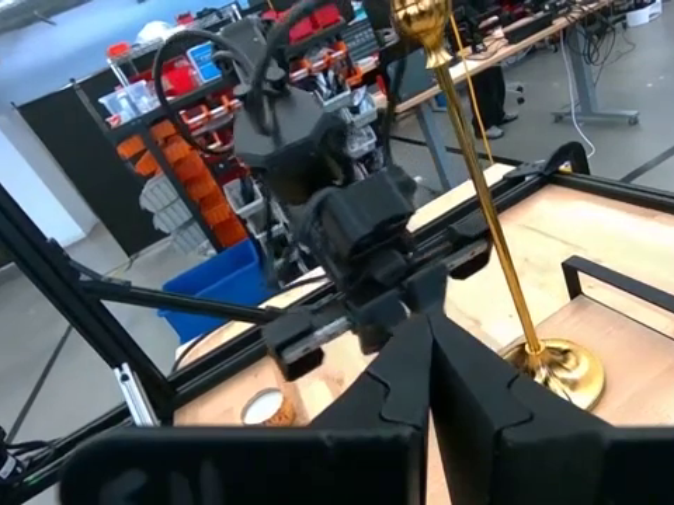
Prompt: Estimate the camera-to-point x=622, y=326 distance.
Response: 26.9 centimeters.

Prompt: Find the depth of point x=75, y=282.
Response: 60.4 centimeters.

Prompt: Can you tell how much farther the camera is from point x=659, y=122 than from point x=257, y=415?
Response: 200.3 centimeters.

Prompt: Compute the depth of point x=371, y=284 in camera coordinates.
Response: 30.0 centimeters.

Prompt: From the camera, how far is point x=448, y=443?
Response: 8.2 centimeters.

